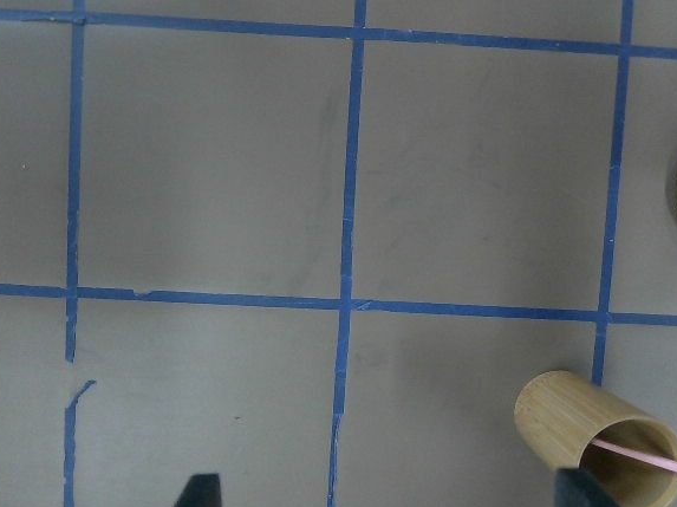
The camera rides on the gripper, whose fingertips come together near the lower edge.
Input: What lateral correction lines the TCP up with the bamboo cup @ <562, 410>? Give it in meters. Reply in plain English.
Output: 0.161 m right.
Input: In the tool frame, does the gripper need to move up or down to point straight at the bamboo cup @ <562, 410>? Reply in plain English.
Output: It's down.
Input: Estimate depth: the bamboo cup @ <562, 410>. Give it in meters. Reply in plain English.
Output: It's about 0.433 m away.
